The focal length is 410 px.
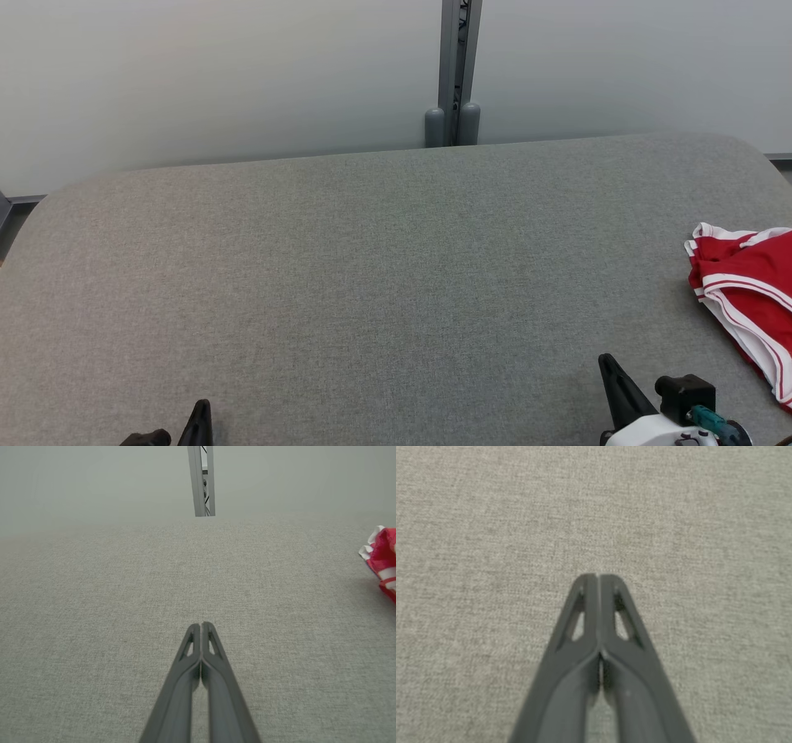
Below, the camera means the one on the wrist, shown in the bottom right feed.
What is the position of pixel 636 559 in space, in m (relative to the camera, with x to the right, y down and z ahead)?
(0.018, -0.015, 0.169)

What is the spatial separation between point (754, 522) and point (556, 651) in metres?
0.14

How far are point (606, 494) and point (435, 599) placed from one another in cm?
8.9

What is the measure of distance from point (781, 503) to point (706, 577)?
0.217ft

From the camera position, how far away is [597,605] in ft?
0.30

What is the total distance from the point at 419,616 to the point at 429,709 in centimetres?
3.4

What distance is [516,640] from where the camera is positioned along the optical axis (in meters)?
0.15

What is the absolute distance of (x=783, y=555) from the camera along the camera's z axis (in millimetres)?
174

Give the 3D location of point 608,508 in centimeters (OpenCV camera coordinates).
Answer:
(0.7, -3.9, 18.5)

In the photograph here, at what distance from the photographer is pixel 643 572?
0.17m

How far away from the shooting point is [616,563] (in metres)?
0.17

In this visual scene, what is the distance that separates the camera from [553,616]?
0.15 meters

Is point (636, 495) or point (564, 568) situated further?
point (636, 495)

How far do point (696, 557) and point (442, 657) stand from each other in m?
0.10

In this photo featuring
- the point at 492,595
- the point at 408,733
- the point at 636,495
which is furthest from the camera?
the point at 636,495

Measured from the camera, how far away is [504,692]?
137mm

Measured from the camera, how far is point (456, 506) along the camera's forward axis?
0.18m

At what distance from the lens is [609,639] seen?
83mm

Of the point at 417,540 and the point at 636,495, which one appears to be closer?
the point at 417,540

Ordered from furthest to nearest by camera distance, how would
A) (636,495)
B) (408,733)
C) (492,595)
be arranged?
(636,495), (492,595), (408,733)

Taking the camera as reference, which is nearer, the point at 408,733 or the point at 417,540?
the point at 408,733

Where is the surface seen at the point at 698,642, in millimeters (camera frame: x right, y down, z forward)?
(38, 17, 149)

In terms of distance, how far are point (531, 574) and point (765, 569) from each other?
9.7cm
